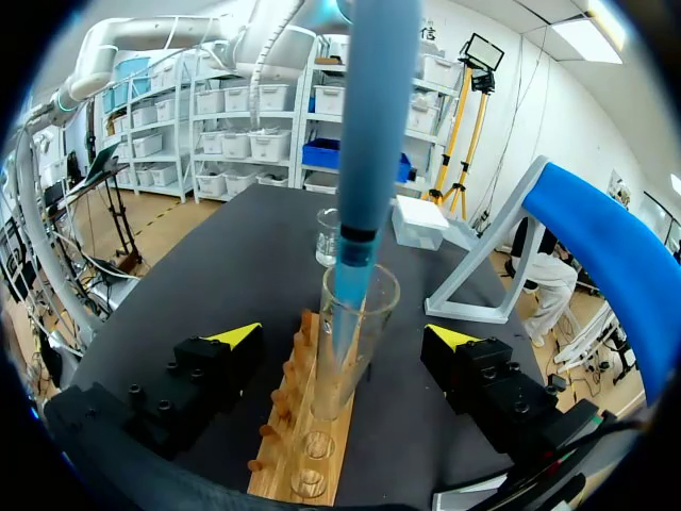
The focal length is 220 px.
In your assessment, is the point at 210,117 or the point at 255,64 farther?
the point at 210,117

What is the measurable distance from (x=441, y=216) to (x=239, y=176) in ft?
6.700

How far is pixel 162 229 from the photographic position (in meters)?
1.592

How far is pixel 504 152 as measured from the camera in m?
1.746

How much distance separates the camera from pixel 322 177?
2.053 metres

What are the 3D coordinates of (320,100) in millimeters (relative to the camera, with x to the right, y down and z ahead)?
(-185, -1130, 1444)

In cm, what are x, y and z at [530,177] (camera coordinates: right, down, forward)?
(21.5, -8.3, 18.5)

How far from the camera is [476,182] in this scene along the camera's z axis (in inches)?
80.84

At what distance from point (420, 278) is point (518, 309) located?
1736mm

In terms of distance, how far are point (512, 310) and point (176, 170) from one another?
3307mm

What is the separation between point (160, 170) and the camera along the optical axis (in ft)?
6.321

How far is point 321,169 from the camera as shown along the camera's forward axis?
168.6cm

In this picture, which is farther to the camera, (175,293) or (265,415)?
(175,293)

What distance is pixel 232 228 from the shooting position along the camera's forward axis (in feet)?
1.431

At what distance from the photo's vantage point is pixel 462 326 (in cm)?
30.2

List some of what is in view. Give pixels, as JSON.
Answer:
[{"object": "tube", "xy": [355, 331]}]

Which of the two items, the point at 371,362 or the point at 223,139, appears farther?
the point at 223,139

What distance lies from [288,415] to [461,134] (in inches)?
94.34
